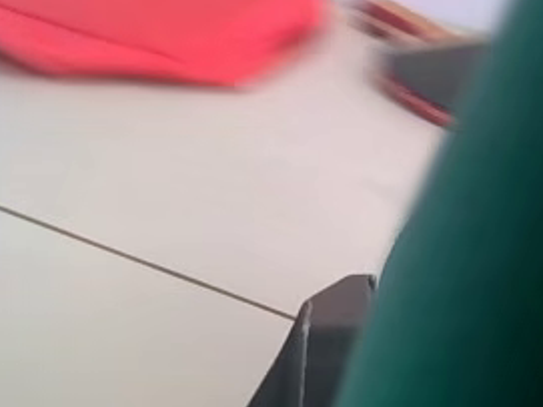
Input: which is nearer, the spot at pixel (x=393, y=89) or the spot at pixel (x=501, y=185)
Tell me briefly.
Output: The nearer one is the spot at pixel (x=501, y=185).
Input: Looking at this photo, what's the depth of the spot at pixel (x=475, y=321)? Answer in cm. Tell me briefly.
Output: It's roughly 6.0 cm from the lens.
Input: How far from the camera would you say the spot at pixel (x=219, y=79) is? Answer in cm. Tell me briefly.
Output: 41.7 cm or so.
